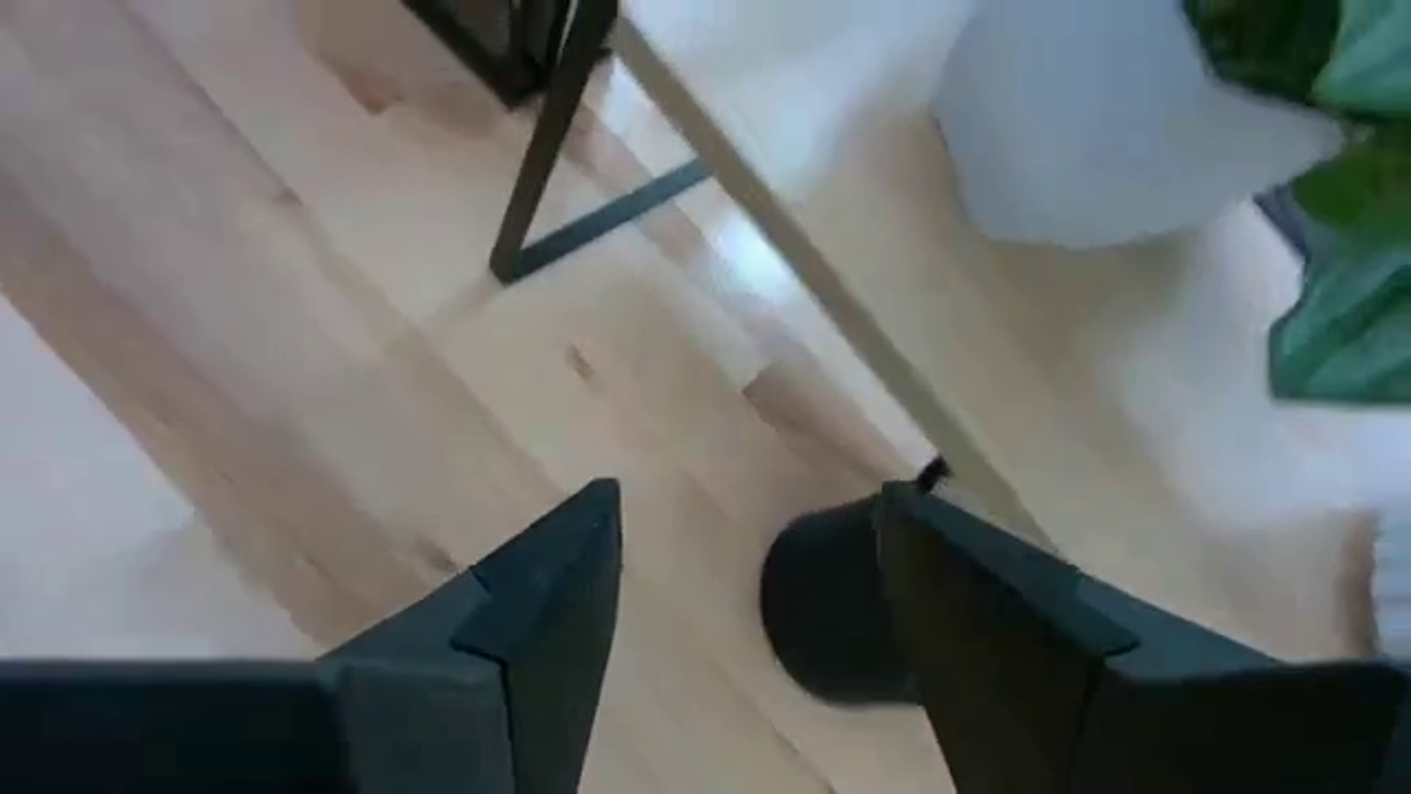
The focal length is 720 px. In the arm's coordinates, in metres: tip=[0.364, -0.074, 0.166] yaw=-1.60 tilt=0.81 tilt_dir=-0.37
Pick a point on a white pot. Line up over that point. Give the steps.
White pot: pixel (1110, 144)
Spot straight below the gripper: (573, 617)
Offset right in the image ≈ 0.089 m
Offset up in the image ≈ 0.096 m
Image right, in the arm's axes = (cos(yaw), sin(yaw)) = (cos(-1.60), sin(-1.60)) = (-0.029, -1.000)
Image up, in the arm's axes = (-sin(yaw), cos(yaw)) = (1.000, -0.029)
Move = offset right * image right + offset up * image up = 0.089 * (-0.029, -1.000) + 0.096 * (1.000, -0.029) = (0.093, -0.092) m
Target = tip + move = (0.364, -0.074) + (0.093, -0.092) = (0.457, -0.166) m
Length of the move = sqrt(0.093^2 + (-0.092)^2) = 0.131 m
Lined up to begin with (within 0.02 m)? 0.131 >= 0.02, so no
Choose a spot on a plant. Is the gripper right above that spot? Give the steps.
Plant: pixel (1330, 340)
Spot straight below the gripper: (573, 617)
Offset right in the image ≈ 0.087 m
Offset up in the image ≈ 0.030 m
Image right, in the arm's axes = (cos(yaw), sin(yaw)) = (cos(-1.60), sin(-1.60)) = (-0.029, -1.000)
Image up, in the arm's axes = (-sin(yaw), cos(yaw)) = (1.000, -0.029)
Move = offset right * image right + offset up * image up = 0.087 * (-0.029, -1.000) + 0.030 * (1.000, -0.029) = (0.027, -0.088) m
Target = tip + move = (0.364, -0.074) + (0.027, -0.088) = (0.391, -0.162) m
Length of the move = sqrt(0.027^2 + (-0.088)^2) = 0.092 m
Lined up (within 0.02 m)? 0.092 >= 0.02, so no
